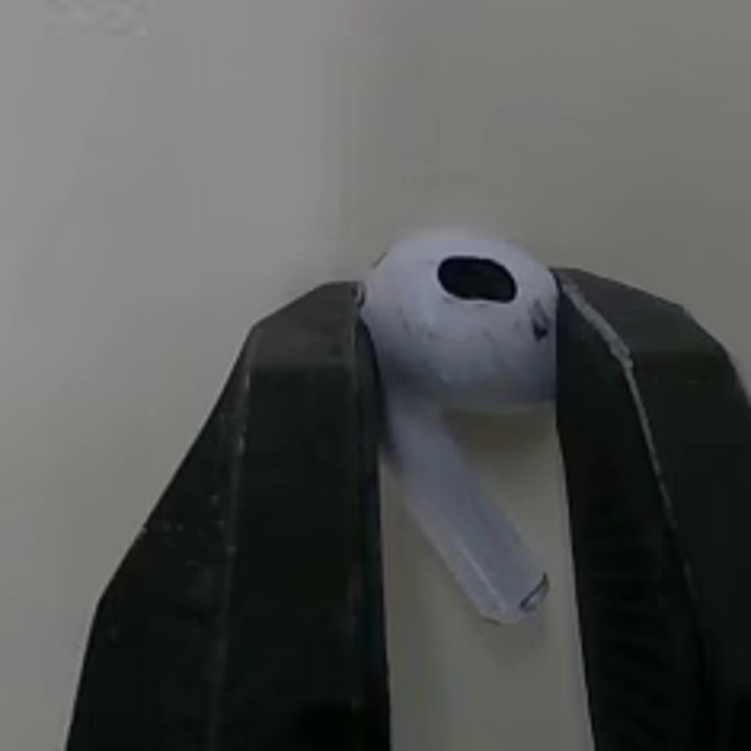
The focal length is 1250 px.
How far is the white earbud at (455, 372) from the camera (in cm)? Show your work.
Physical size ~ 2.6 cm
Endpoints: (449, 568), (460, 230)
Size in the image = sqrt((460 - 449)**2 + (568 - 230)**2) = 338 px
Distance = focal length * physical size / size in the image = 1250 * 2.6 / 338 = 9.6 cm
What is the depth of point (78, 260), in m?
0.099
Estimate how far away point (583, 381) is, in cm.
8.6
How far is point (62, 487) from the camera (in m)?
0.099
